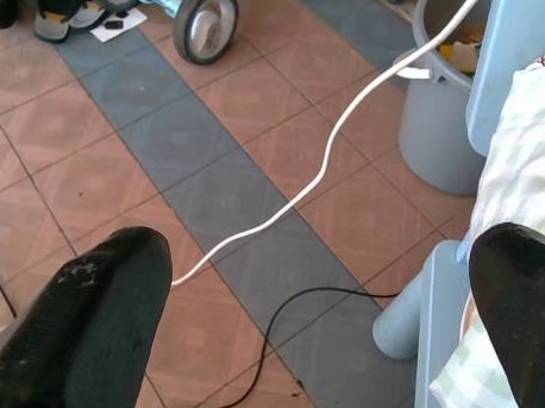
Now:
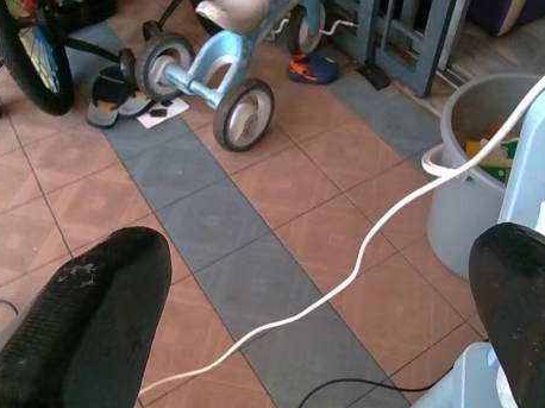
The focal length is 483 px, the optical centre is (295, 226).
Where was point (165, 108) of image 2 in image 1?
[121, 20]
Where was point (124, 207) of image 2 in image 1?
[84, 127]
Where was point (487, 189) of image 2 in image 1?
[458, 88]
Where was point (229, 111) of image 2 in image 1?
[189, 18]
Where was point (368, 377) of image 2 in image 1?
[341, 286]
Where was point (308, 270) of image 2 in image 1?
[279, 184]
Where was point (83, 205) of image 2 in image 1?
[40, 125]
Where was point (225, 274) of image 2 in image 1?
[194, 191]
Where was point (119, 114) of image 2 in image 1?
[71, 27]
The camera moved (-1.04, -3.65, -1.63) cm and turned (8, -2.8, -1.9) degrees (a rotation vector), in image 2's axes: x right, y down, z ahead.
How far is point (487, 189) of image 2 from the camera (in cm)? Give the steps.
Match in image 1: (458, 88)
Lens distortion: small
Corrected for the turn = (458, 88) rotated by (-8, 2.8, 1.9) degrees = (483, 163)
Shift in y = 163 - 189 = -26 px
Pixels from centre = 163 - 226 = -63 px
Depth = (focal length · move down - pixels from centre · move ahead) / shift = (483 · (-3.65) - (-63) · (-1.63)) / (-26) = (-1762.95 - 102.69) / (-26) = -1865.64 / (-26) = 71.8 cm
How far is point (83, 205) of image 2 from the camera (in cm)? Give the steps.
Match in image 1: (40, 125)
Lens distortion: small
Corrected for the turn = (40, 125) rotated by (-8, 2.8, 1.9) degrees = (76, 188)
Shift in y = 188 - 205 = -17 px
Pixels from centre = 188 - 226 = -38 px
Depth = (focal length · move down - pixels from centre · move ahead) / shift = (483 · (-3.65) - (-38) · (-1.63)) / (-17) = (-1762.95 - 61.94) / (-17) = -1824.89 / (-17) = 107.3 cm
